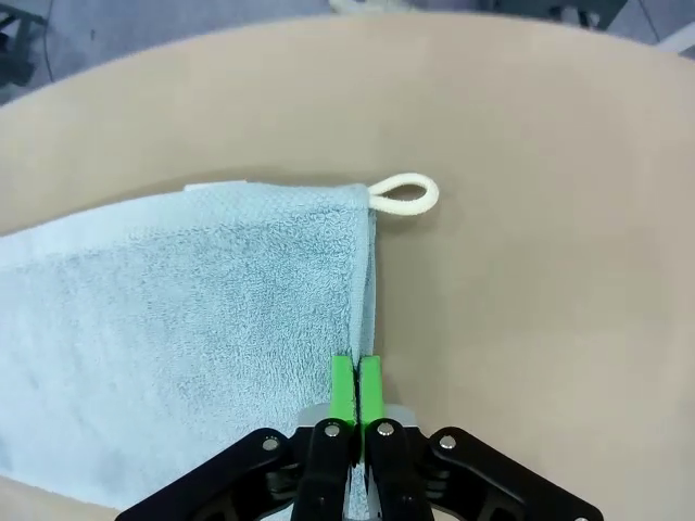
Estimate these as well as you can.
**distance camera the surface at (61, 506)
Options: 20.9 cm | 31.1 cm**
20.9 cm

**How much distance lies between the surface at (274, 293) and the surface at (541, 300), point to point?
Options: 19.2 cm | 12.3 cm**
12.3 cm

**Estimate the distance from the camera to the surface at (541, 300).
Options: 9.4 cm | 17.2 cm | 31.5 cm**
17.2 cm

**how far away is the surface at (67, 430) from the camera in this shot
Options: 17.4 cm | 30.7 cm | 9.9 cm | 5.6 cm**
17.4 cm

